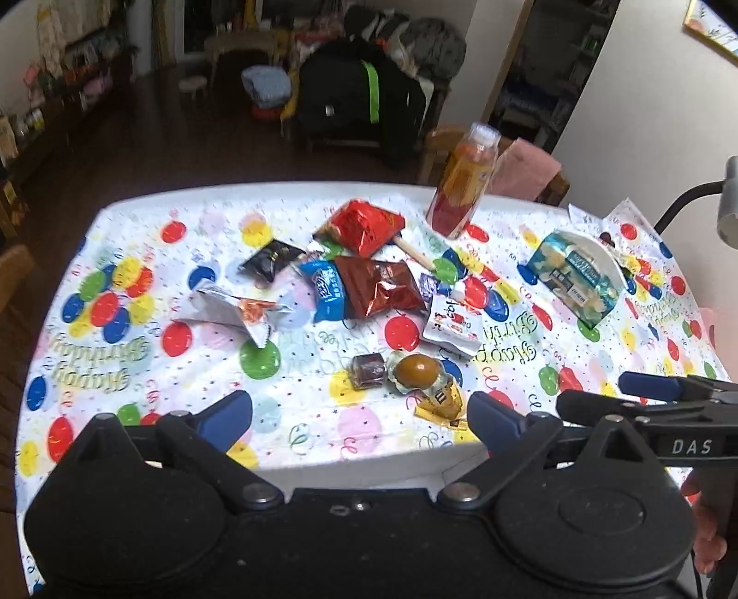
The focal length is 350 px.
> What's the distance from my viewpoint to the balloon-print tablecloth at pixel (139, 350)? Use centimetres. Answer "null" if you can't see it.
32.6 cm
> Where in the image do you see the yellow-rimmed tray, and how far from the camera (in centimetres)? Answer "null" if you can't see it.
null
> Point to a silver wrapper. Answer "null" if you can't see it.
(231, 311)
> need distance the point at (73, 337) to the brown egg-shaped sweet at pixel (418, 371)
Use centimetres. Answer "null" if you can't see it.
41.7 cm
> How far into the scene is the white pouch at pixel (450, 323), counting from the camera? Use centimetres. Answer "null" if you can't see it.
38.4 cm
